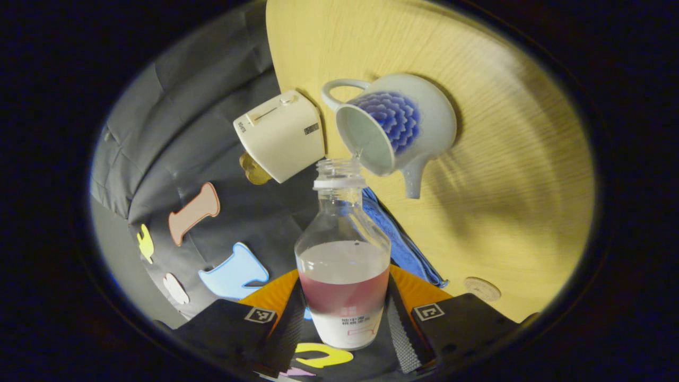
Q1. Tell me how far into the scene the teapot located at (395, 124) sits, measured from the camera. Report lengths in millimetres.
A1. 86 mm

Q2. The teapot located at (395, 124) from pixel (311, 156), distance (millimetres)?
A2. 357 mm

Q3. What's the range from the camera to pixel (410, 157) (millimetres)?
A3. 103 mm

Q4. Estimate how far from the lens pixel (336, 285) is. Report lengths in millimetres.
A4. 83 mm

